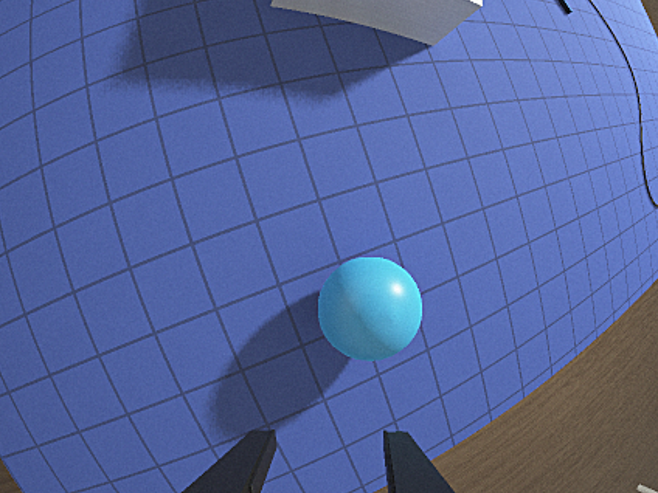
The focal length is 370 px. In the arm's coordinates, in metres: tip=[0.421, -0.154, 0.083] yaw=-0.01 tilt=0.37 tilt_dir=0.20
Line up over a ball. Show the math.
Ball: pixel (370, 309)
Spot straight below the gripper: (273, 347)
Gap right in the image: about 0.039 m
Gap up in the image: about 0.028 m
Image right, in the arm's axes = (cos(yaw), sin(yaw)) = (cos(-0.01), sin(-0.01)) = (1.000, -0.010)
Image up, in the arm's axes = (-sin(yaw), cos(yaw)) = (0.010, 1.000)
Move = gap right * image right + gap up * image up = 0.039 * (1.000, -0.010) + 0.028 * (0.010, 1.000) = (0.039, 0.028) m
Goal = tip + move = (0.421, -0.154) + (0.039, 0.028) = (0.460, -0.126) m
Distance to move = sqrt(0.039^2 + 0.028^2) = 0.048 m
Lined up before the move (within 0.02 m)? 0.048 >= 0.02, so no
